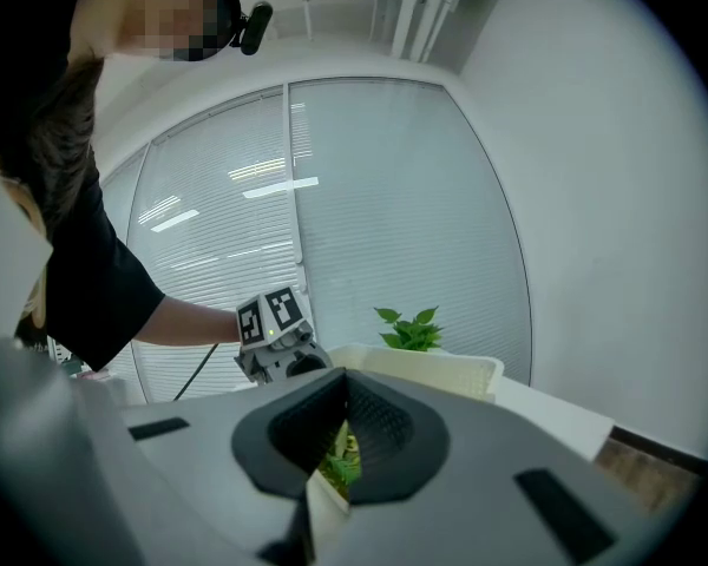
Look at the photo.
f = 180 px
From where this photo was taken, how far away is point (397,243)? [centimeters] About 68.0 centimetres.
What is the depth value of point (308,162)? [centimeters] Roughly 69.1 centimetres.
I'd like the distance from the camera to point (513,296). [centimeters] Looks like 69.4 centimetres.
